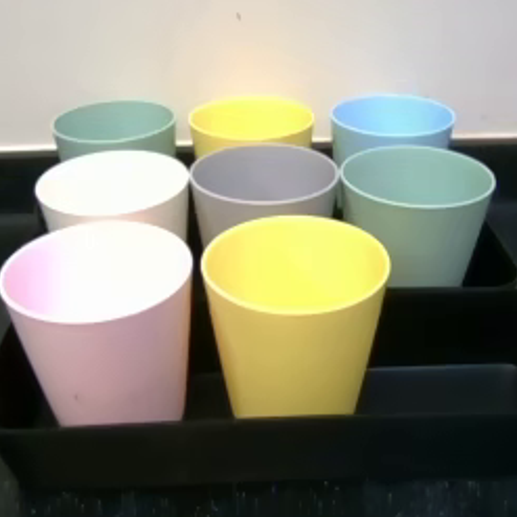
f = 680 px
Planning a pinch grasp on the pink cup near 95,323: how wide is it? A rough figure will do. That'd be about 6cm.
